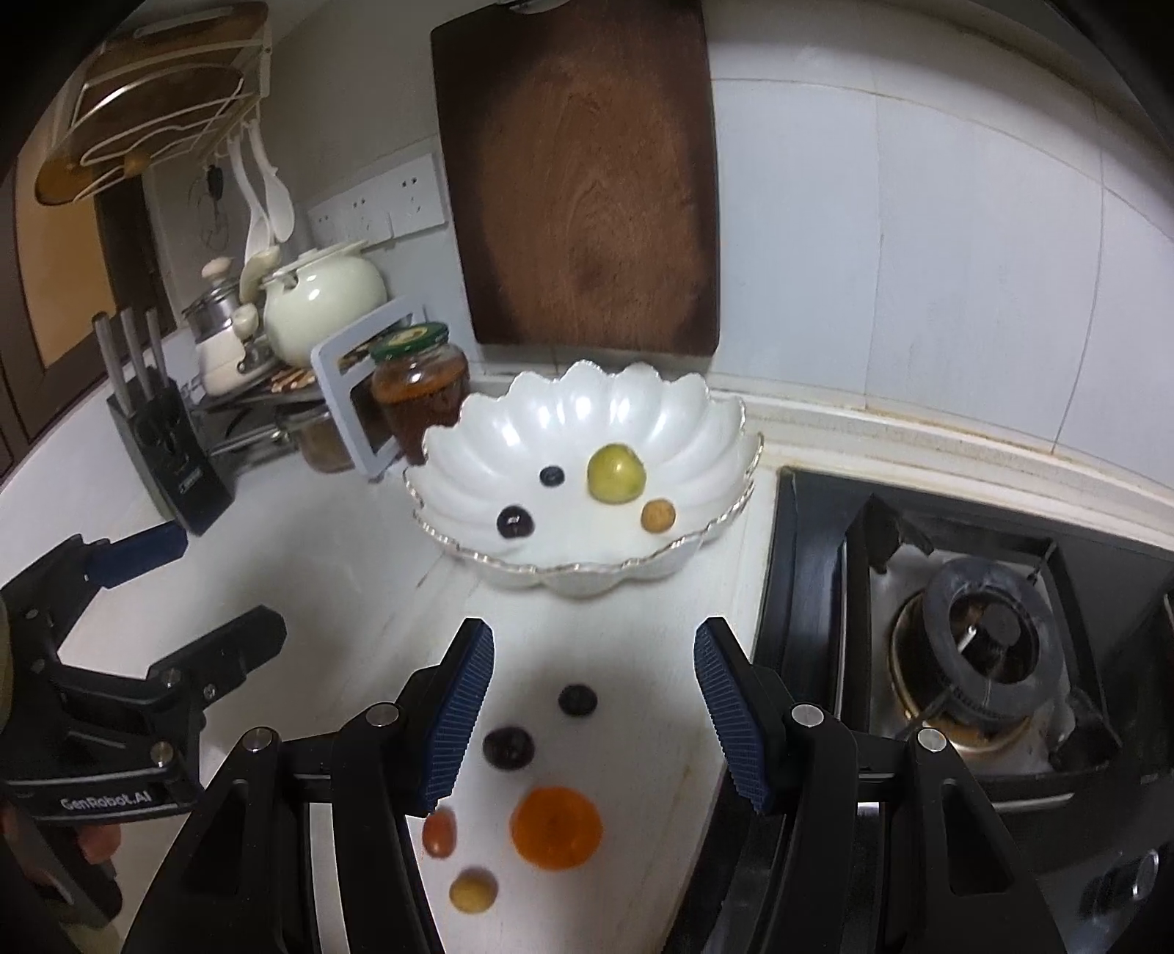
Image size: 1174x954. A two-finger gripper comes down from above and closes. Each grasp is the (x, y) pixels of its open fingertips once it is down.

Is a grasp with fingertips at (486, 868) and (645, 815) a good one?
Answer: Yes

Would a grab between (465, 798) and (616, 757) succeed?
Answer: No

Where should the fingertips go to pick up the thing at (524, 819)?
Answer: [[519, 878], [600, 787]]

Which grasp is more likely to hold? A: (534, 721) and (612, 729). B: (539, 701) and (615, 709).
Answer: B

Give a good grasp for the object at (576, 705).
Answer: [[576, 676], [577, 732]]

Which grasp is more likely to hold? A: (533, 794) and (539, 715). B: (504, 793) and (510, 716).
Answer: B

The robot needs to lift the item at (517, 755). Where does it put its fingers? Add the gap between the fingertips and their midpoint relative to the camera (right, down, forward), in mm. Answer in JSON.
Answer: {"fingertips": [[479, 778], [545, 728]], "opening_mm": 49, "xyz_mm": [-45, 141, 227]}

